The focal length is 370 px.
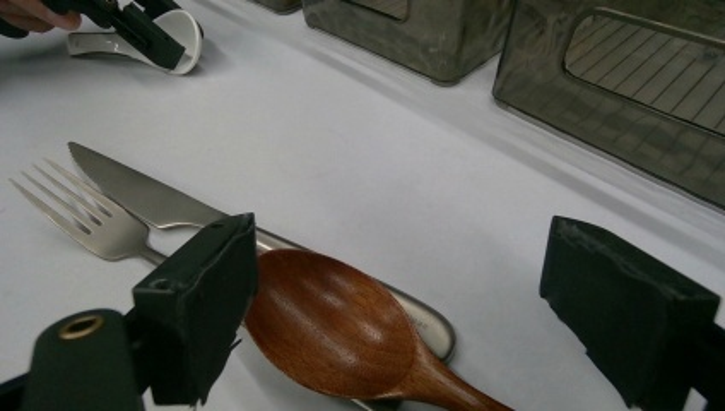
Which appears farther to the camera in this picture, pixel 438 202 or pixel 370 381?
pixel 438 202

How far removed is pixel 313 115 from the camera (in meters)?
0.22

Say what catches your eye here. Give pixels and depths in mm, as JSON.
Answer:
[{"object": "fork", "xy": [77, 220], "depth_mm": 182}, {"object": "metal knife", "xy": [146, 197], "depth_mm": 182}, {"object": "white spoon", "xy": [185, 31], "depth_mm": 268}, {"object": "wooden spoon", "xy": [334, 329], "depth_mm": 122}]

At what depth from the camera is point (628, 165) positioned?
0.589 feet

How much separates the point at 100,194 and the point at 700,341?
23.2cm

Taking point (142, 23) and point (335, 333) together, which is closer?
point (335, 333)

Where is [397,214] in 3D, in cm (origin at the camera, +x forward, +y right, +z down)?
(17.1, 1.6, 0.4)

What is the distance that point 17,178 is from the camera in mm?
207

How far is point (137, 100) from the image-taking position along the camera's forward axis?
250 mm

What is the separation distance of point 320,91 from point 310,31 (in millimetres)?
86

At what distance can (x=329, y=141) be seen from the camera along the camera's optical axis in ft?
0.68

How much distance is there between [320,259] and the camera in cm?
13.4

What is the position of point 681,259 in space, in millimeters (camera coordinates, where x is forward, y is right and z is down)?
(147, 127, 21)

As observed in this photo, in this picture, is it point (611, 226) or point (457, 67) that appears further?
point (457, 67)

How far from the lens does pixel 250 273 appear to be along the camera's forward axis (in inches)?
3.51

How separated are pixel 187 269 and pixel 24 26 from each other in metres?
0.31

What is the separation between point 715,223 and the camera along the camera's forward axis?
156 mm

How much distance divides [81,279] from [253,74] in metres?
0.17
